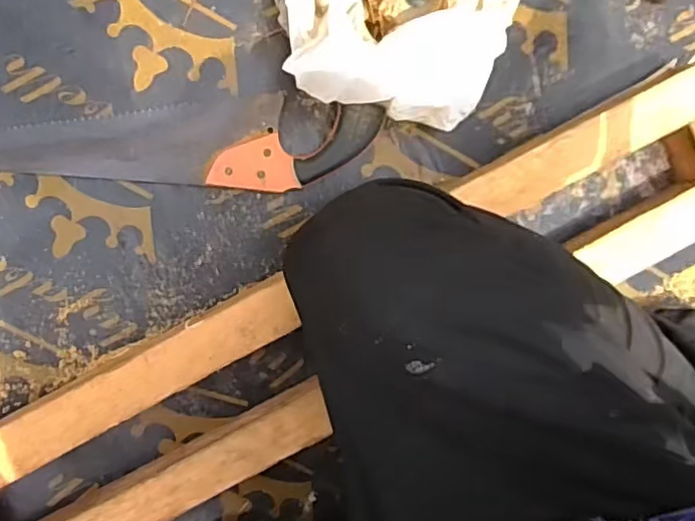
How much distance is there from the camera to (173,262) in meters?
0.58

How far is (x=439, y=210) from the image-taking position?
1.493 ft

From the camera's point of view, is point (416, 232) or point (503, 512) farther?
point (416, 232)

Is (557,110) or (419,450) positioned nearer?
(419,450)

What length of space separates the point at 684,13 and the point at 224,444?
2.034 feet

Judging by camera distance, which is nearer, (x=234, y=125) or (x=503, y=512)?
(x=503, y=512)

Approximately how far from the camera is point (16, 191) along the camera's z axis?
538mm

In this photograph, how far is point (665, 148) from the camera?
675 millimetres

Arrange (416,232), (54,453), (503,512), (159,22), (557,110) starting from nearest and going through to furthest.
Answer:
(503,512) < (416,232) < (54,453) < (159,22) < (557,110)

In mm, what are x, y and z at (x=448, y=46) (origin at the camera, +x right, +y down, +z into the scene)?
(85, -192, 585)

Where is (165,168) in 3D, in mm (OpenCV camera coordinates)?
(-179, -89, 568)

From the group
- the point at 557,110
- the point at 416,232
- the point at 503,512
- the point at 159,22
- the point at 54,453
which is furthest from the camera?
the point at 557,110

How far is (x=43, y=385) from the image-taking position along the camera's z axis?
557 mm

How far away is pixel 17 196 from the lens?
538 millimetres

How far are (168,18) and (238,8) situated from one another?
67mm

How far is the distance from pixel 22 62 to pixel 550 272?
49.1cm

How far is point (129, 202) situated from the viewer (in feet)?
1.84

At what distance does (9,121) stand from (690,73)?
2.073 ft

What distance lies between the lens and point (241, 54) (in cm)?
58.1

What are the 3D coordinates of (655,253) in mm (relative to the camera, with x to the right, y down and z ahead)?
(289, -4, 648)

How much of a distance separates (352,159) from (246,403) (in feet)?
0.87

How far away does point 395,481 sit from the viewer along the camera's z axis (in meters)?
0.40

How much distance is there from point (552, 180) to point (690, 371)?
0.20 m
